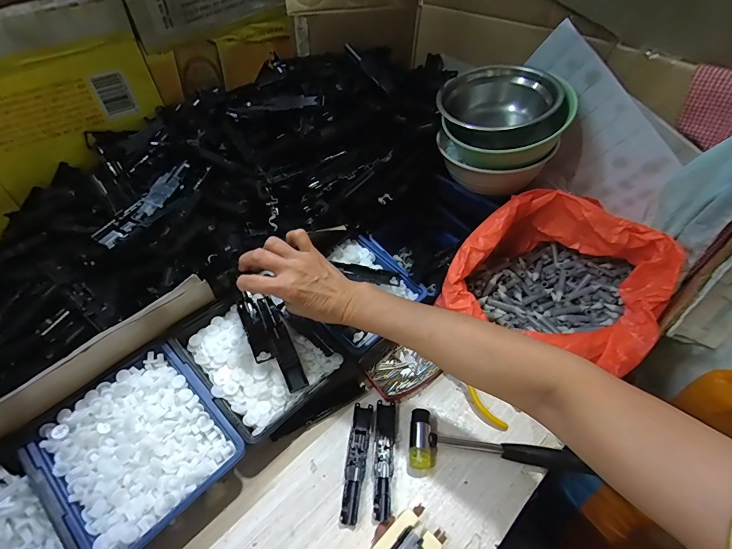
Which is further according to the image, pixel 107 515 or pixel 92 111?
pixel 92 111

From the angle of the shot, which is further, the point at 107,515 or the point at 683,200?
the point at 683,200

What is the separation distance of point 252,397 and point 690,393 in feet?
1.669

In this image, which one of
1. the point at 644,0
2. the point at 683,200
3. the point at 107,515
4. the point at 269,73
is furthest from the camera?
the point at 269,73

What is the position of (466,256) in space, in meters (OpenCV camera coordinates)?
(0.133, -0.023, 0.489)

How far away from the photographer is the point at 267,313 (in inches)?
17.20

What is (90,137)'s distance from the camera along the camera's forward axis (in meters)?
0.495

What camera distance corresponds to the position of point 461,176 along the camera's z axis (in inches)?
21.83

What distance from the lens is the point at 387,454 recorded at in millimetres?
414

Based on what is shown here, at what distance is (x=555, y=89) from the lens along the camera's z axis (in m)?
0.483

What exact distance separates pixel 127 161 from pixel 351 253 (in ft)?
1.039

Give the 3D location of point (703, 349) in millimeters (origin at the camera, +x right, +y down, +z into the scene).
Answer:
(429, 95, 469)

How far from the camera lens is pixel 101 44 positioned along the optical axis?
1.517 feet

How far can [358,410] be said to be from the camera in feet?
1.456

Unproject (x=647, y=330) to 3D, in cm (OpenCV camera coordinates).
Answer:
(32.7, 6.5, 42.8)

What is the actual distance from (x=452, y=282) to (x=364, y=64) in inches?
13.32

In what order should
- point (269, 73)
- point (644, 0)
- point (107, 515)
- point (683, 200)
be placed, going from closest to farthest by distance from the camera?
point (107, 515)
point (644, 0)
point (683, 200)
point (269, 73)

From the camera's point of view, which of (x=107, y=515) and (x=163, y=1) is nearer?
(x=107, y=515)

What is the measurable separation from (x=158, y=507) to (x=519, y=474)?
36.2cm

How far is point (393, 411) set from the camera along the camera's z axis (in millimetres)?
446

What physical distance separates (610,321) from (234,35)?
0.668 m

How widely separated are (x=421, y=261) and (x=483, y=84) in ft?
0.858

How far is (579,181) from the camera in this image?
54.8 cm
